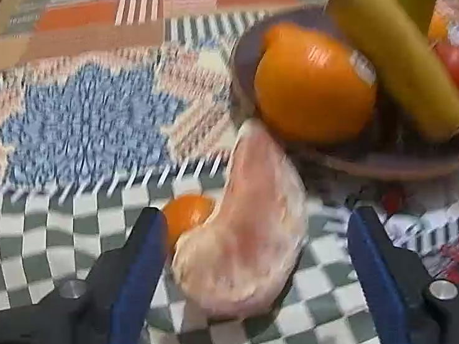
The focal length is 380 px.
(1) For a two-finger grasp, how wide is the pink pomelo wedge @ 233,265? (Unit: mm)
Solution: Something like 42 mm.
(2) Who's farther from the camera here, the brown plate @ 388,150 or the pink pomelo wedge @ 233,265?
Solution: Looks like the brown plate.
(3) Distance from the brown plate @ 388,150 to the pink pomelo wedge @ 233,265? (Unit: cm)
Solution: About 12.0 cm, straight-line.
